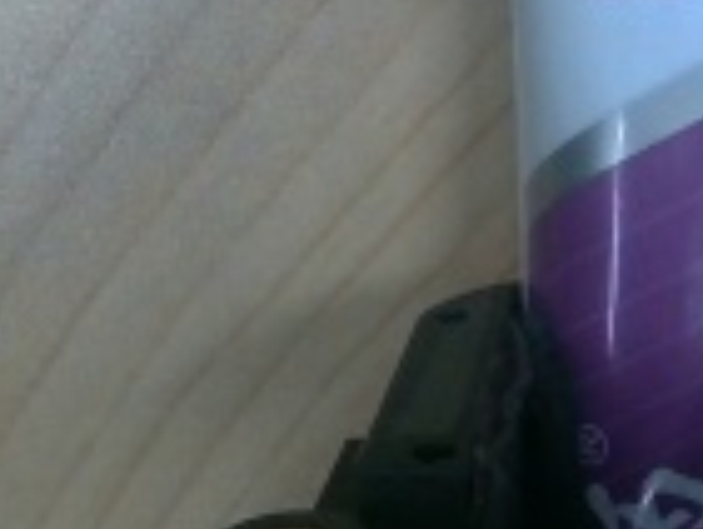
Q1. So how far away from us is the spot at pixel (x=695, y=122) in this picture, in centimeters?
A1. 7.5 centimeters

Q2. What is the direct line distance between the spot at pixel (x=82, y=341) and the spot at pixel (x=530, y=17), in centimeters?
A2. 6.2 centimeters

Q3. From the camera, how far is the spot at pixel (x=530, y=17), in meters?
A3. 0.082 meters

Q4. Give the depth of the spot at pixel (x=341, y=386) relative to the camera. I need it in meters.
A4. 0.116 meters

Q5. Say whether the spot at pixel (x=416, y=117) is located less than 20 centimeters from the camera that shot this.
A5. yes

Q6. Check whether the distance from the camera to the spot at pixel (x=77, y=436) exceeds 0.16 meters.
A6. no

